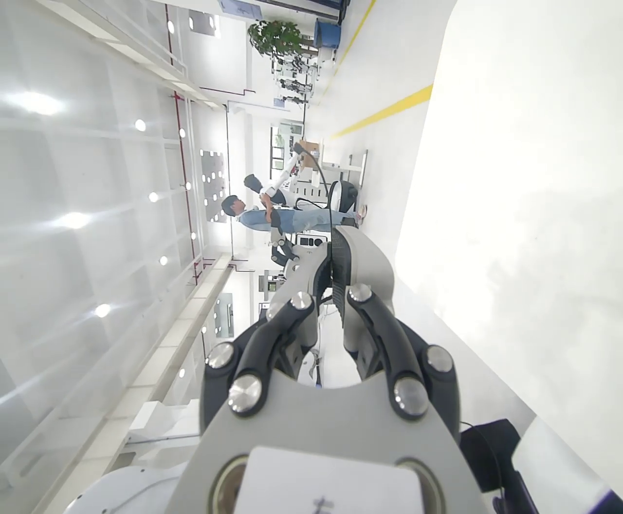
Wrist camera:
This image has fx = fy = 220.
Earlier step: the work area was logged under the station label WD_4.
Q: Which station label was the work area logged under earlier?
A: Station label WD_4
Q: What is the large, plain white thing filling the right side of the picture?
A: It looks like a smooth white tabletop.
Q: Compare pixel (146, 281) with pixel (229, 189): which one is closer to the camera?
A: pixel (146, 281)
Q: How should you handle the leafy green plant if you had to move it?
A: Hold it by its container rather than its leaves, and keep it upright so it doesn't tip over.
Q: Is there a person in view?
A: Yes, a person in light blue clothing is in the background.
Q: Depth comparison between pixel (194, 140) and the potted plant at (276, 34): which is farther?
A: pixel (194, 140)
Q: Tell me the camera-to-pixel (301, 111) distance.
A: 6.70m
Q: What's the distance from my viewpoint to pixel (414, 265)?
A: 0.50m
